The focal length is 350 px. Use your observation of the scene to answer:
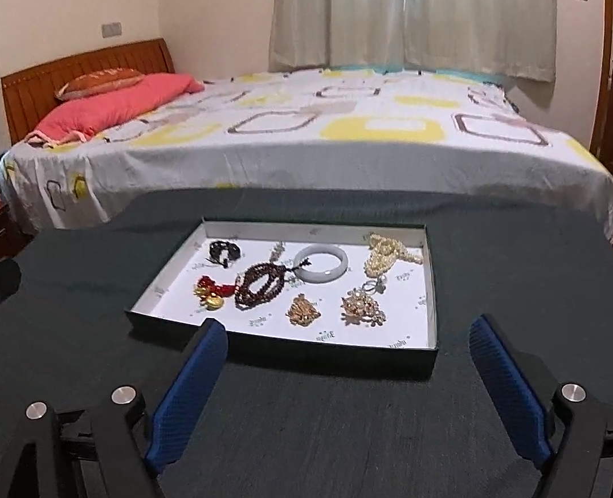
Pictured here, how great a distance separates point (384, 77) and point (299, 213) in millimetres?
1256

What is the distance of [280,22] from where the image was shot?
174.0cm

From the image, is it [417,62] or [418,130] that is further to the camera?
[417,62]

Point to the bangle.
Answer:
[322,264]

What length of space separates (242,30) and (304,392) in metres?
2.218

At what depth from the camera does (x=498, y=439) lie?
0.222 metres

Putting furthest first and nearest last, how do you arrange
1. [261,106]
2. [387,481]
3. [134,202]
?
[261,106], [134,202], [387,481]

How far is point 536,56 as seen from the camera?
55.06 inches

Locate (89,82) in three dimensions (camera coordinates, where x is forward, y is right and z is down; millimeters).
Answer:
(1228, -1014, -722)

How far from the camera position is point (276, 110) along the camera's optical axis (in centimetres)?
99.6

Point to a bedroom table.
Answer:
(572,361)

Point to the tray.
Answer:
(426, 294)

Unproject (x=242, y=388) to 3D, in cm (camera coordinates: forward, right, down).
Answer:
(30.3, -6.2, 12.9)

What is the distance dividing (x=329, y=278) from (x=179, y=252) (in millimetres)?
209

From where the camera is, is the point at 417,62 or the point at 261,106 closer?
the point at 261,106

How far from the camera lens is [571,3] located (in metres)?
1.170

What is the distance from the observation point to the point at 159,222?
609 mm

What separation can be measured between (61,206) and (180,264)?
32.98 inches

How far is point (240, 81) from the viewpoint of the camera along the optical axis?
181.9 cm

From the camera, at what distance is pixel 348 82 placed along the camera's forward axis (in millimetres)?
1406
